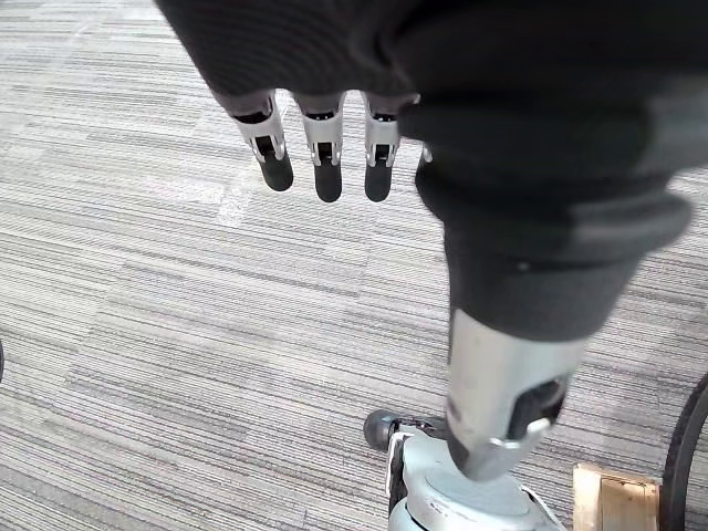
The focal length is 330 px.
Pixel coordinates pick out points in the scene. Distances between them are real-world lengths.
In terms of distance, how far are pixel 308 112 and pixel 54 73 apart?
1202 millimetres

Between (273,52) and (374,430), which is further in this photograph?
(374,430)

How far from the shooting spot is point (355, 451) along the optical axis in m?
0.501

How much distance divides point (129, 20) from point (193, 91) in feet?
1.322

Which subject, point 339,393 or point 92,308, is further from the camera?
point 92,308

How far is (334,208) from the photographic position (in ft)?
2.120

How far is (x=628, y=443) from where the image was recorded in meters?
0.456

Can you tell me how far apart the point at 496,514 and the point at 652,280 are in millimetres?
529

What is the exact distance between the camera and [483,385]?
78 mm

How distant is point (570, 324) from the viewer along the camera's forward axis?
0.064 m

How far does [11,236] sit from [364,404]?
0.830m

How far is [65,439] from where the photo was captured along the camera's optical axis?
1.811 feet

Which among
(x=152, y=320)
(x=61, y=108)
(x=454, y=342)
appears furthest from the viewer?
(x=61, y=108)

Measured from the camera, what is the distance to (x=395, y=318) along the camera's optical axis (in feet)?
1.827

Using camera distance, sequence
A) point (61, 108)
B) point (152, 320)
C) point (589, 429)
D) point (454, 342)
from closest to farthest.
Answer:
1. point (454, 342)
2. point (589, 429)
3. point (152, 320)
4. point (61, 108)

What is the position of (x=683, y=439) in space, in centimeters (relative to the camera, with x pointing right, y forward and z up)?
(42.6, 44.1, -21.8)

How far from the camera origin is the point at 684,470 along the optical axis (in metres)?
0.426

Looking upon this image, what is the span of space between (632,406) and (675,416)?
0.182ft

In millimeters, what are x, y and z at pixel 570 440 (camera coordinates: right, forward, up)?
(287, 466, -229)

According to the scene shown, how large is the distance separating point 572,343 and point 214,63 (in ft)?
0.316

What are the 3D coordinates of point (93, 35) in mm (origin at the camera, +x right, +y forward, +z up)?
(-759, 932, 675)

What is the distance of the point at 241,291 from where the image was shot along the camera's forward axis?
0.607m

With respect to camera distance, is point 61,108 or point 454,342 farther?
point 61,108
